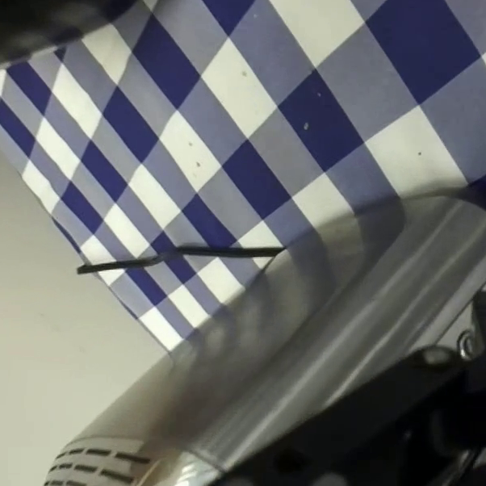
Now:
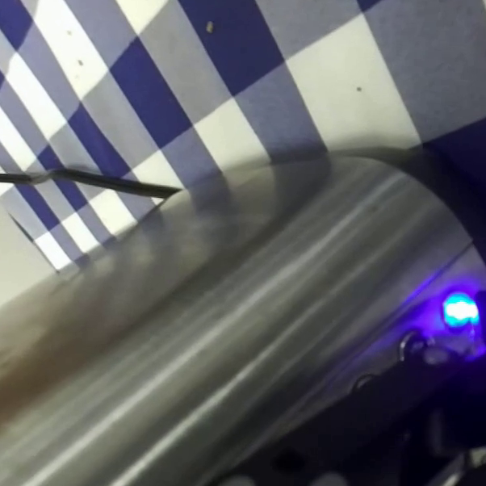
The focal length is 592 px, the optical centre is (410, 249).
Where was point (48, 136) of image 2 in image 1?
[163, 224]
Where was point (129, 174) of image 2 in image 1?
[235, 244]
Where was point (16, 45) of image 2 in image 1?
[141, 159]
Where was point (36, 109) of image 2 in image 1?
[154, 205]
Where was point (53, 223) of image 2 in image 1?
[160, 298]
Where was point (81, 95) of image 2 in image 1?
[197, 188]
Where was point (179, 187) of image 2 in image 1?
[279, 247]
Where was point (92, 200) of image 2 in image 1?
[200, 271]
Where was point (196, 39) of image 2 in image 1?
[295, 136]
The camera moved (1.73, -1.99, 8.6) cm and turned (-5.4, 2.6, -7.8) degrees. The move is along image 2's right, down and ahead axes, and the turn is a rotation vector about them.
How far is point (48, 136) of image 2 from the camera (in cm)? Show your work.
In image 1: (163, 224)
Lens distortion: small
Without the rotation = (163, 224) rotated by (5.4, -2.6, 7.8) degrees = (138, 130)
Disparity in x = 138 − 48 = 90 px
Pixels from centre = 138 − 410 = -272 px
Depth = (focal length × move right − pixels from centre × move ahead) ÷ disparity = (592 × 1.73 − (-272) × 8.6) ÷ 90 = (1024.16 − (-2339.2)) ÷ 90 = 3363.36 ÷ 90 = 37.4 cm
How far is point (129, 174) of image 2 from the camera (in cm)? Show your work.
In image 1: (235, 244)
Lens distortion: small
Without the rotation = (235, 244) rotated by (5.4, -2.6, 7.8) degrees = (210, 162)
Disparity in x = 210 − 129 = 81 px
Pixels from centre = 210 − 410 = -200 px
Depth = (focal length × move right − pixels from centre × move ahead) ÷ disparity = (592 × 1.73 − (-200) × 8.6) ÷ 81 = (1024.16 − (-1720)) ÷ 81 = 2744.16 ÷ 81 = 33.9 cm
